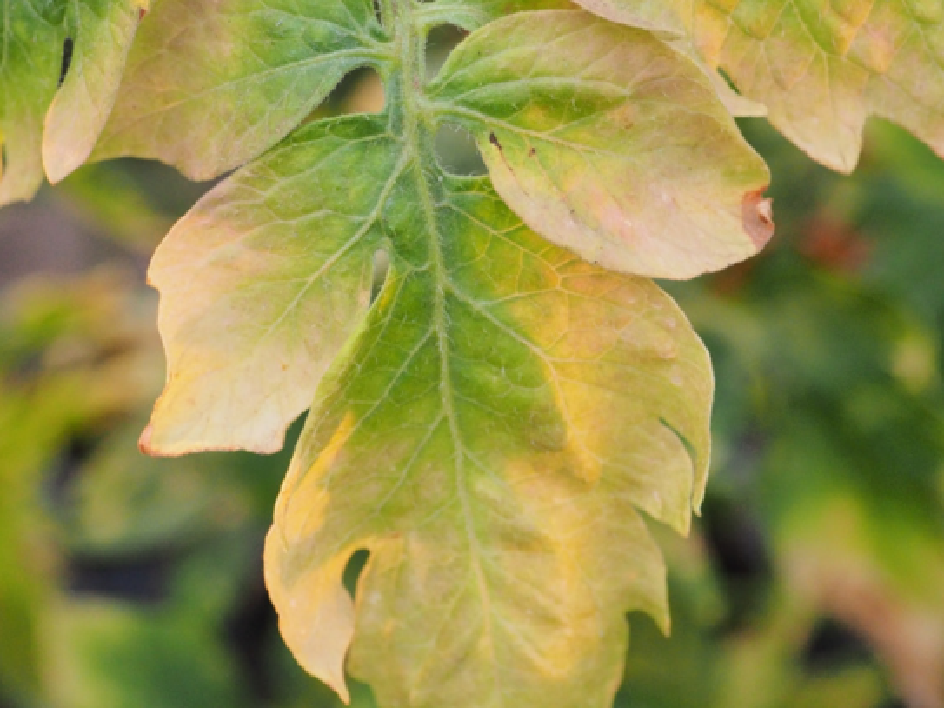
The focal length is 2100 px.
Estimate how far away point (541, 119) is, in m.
0.220
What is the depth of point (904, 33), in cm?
21.5
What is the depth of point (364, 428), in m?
0.217
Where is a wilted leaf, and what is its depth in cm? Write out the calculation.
Position in the image: (609, 143)
Edge pixels: (463, 46), (762, 244)
Span in the image = √((762 - 463)² + (244 - 46)²) = 359 px
True span ≈ 3.7 cm
Depth = focal length · true span / span in the image = 2100 · 3.7 / 359 = 21.6 cm
